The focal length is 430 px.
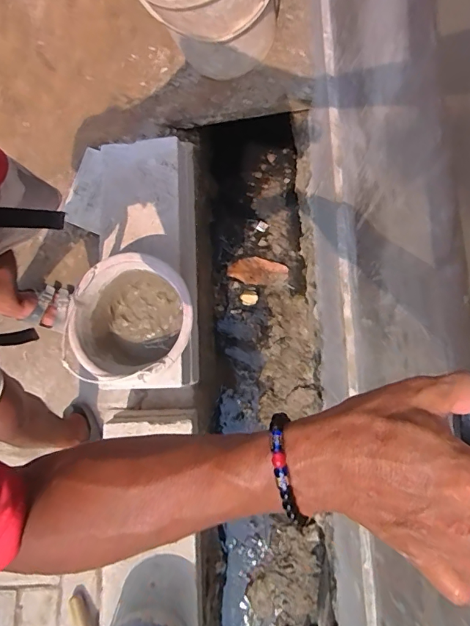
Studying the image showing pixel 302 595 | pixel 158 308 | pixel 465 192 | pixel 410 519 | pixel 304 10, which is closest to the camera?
pixel 410 519

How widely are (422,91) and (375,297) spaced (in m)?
0.314

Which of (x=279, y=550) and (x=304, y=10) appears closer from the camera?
(x=304, y=10)

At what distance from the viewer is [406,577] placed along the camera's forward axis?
63.7 cm

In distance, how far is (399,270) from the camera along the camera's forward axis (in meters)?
0.598

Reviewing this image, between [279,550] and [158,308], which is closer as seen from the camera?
[158,308]

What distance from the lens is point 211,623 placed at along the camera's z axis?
3.946 feet

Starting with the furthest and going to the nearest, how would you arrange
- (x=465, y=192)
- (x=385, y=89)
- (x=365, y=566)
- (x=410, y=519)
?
1. (x=365, y=566)
2. (x=385, y=89)
3. (x=465, y=192)
4. (x=410, y=519)

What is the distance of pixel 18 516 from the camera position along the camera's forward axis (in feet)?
0.954

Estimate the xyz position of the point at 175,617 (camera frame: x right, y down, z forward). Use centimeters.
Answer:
(-11.6, 58.1, 89.5)

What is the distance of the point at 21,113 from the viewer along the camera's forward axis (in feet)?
3.927

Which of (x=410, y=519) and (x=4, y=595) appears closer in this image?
(x=410, y=519)

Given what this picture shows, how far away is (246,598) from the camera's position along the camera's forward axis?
1362mm

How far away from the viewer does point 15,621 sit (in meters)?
1.061

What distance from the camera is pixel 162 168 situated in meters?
0.981

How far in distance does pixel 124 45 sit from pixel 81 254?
589 mm

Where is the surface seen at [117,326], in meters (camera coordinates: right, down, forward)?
(-0.255, 0.022, 0.937)

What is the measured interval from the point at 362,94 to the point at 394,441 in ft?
2.224

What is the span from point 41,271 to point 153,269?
0.520m

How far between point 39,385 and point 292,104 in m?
0.964

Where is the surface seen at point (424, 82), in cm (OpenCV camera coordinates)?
(22.2, -27.4, 48.9)

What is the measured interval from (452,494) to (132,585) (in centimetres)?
91.7

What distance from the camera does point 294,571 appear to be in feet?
4.445
